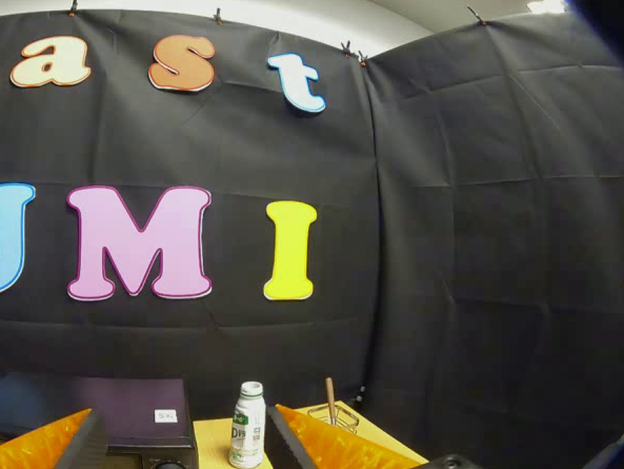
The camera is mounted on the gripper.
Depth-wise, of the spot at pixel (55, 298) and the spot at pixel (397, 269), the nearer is the spot at pixel (55, 298).
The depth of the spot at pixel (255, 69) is 101.0 centimetres.
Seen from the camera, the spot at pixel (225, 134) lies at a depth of 91.6 centimetres.
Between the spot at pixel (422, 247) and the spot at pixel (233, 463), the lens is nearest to the spot at pixel (233, 463).
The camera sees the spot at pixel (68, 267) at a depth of 64.8 centimetres.
